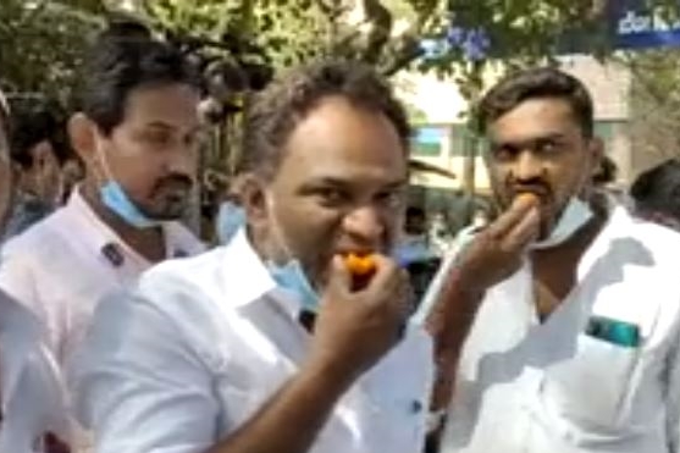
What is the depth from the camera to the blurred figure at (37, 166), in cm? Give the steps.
Edges: (36, 97), (33, 224)
True span across the line of sight ≈ 38.1 cm
Span in pixels = √((36 − 33)² + (224 − 97)²) = 127 px
Focal length ≈ 1710 px
Distance = focal length × true span ÷ span in pixels = 1710 × 38.1 ÷ 127 = 513.0 cm
